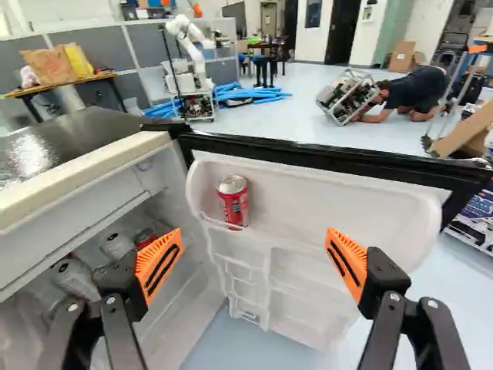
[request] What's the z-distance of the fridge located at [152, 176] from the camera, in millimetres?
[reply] 443 mm
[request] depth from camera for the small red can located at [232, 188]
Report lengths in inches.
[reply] 12.8 in
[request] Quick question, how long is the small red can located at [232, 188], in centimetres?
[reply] 9.3 cm
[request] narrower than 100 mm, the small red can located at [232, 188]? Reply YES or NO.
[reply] YES
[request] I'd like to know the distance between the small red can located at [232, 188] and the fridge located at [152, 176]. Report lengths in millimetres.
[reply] 241 mm
